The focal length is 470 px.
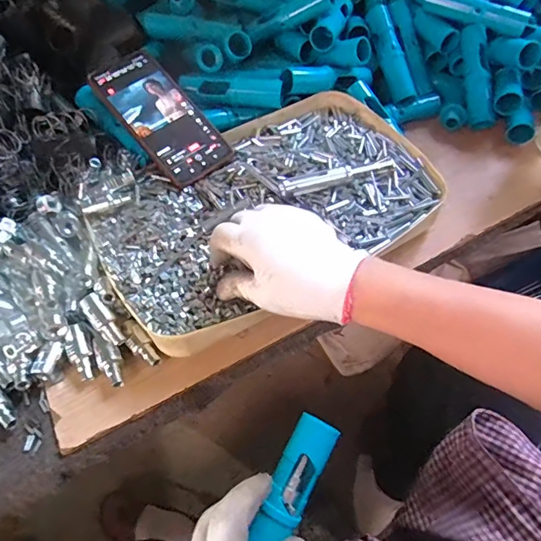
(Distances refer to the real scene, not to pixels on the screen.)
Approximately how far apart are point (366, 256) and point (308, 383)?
29.32 inches

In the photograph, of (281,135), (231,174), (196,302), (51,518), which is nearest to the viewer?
(196,302)

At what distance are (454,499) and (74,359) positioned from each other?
406mm

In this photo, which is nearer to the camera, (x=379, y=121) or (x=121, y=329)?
(x=121, y=329)

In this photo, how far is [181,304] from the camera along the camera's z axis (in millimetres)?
404

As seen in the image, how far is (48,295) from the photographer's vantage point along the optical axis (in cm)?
42.1

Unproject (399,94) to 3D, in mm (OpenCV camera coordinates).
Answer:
(161, -219, 578)

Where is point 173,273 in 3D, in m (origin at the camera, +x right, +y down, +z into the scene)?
(-0.088, 0.003, 0.425)

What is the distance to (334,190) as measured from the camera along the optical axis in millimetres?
480

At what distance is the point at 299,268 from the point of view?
0.342 meters

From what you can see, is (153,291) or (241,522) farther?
(153,291)

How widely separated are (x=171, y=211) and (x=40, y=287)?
0.141 metres

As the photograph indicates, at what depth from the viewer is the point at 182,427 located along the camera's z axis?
961 millimetres

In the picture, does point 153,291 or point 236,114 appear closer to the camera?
point 153,291

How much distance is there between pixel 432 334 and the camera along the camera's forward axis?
0.337 meters

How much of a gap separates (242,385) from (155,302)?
2.218 ft

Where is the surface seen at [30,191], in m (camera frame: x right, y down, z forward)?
(-0.255, -0.084, 0.496)

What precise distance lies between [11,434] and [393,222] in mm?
396

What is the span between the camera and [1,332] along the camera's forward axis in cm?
42.7

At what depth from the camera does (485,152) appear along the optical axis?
1.864 feet

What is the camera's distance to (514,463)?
1.543ft

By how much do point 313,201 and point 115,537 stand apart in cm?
71.6

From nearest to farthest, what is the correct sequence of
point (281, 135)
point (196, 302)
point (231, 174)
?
point (196, 302)
point (231, 174)
point (281, 135)
